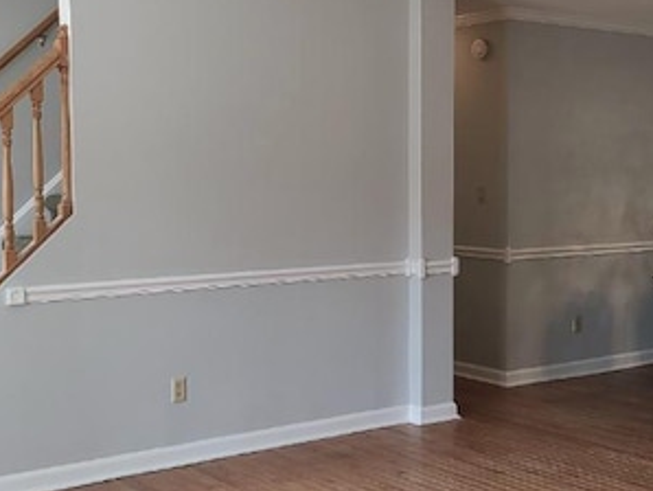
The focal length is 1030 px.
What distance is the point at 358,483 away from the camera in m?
4.42

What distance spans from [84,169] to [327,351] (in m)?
1.56

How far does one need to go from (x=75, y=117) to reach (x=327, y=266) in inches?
57.9

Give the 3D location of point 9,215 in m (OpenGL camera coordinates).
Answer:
(-1.27, 0.12, -4.24)

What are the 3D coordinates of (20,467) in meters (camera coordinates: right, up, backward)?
(-1.26, -0.92, -4.35)

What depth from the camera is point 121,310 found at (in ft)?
15.0

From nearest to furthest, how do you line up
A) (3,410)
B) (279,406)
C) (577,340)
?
1. (3,410)
2. (279,406)
3. (577,340)

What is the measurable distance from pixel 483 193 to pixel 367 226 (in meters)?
1.62

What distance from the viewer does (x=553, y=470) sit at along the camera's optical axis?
4606mm

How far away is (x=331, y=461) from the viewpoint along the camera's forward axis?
4.77 metres

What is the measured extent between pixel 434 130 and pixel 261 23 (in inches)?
44.5

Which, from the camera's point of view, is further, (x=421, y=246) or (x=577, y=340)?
(x=577, y=340)

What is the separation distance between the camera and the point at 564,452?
4901 millimetres

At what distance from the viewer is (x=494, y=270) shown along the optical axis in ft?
21.7

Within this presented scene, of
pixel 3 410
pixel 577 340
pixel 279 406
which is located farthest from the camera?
pixel 577 340

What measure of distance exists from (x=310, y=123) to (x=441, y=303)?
1235 mm

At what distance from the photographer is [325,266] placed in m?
5.19

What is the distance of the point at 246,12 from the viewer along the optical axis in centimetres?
484

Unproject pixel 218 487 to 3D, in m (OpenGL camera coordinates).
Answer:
(-0.46, -1.02, -4.40)

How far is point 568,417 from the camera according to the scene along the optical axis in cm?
564

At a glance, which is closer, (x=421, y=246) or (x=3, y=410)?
(x=3, y=410)

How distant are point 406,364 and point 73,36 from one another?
2407 millimetres

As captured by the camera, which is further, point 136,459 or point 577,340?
point 577,340
